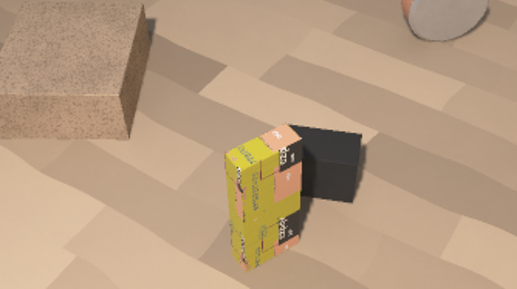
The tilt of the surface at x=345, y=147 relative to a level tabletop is 0°.
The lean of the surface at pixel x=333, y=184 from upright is 0°.
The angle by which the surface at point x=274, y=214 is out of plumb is 0°.
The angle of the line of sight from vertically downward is 43°.
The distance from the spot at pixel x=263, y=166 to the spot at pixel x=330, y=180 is 120 mm.
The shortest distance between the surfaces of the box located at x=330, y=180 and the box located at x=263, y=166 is 34 mm.
